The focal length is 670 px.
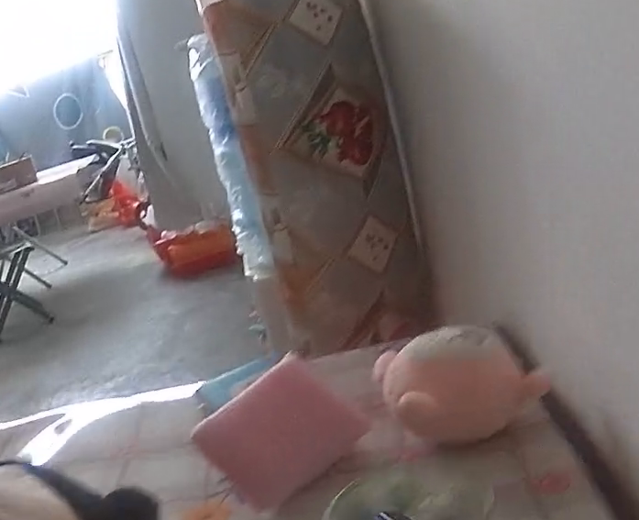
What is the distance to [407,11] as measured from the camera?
0.679 meters

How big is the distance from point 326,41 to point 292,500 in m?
0.535

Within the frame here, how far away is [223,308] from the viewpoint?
6.673ft

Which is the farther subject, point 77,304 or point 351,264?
point 77,304

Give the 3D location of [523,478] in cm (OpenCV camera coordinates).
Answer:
(13.0, 12.7, 39.5)

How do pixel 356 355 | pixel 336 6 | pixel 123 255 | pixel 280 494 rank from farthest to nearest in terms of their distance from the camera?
pixel 123 255 → pixel 336 6 → pixel 356 355 → pixel 280 494

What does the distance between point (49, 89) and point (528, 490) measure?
3.904 metres

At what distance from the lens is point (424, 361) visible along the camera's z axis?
432mm

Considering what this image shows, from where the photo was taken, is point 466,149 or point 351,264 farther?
point 351,264

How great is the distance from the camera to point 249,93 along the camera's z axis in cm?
82.6

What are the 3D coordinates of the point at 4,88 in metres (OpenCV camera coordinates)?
(-1.798, -1.069, 3.679)

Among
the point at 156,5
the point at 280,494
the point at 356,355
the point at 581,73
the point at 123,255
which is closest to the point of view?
the point at 581,73

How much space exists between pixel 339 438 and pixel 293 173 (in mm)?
435

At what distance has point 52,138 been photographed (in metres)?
3.803

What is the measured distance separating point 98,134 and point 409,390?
372.1cm

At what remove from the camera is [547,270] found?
470 millimetres

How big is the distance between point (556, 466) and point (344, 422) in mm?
145

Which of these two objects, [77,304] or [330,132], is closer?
[330,132]

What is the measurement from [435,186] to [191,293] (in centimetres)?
157.4

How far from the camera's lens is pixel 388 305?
34.34 inches

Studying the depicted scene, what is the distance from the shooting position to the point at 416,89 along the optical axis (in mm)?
738

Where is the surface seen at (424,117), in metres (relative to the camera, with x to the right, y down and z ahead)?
(0.119, -0.155, 0.739)

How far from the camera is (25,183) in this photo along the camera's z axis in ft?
8.460
